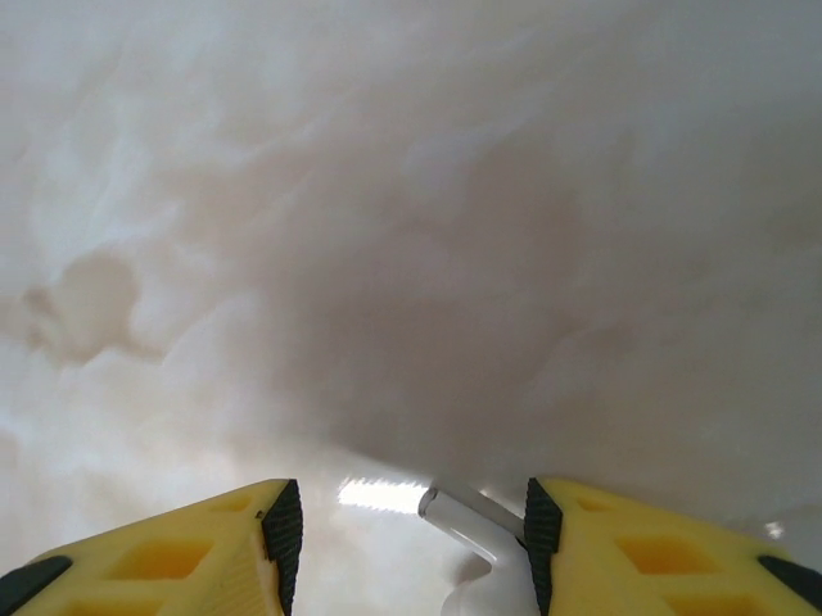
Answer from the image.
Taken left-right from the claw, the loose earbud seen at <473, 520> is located 0.011 m right.
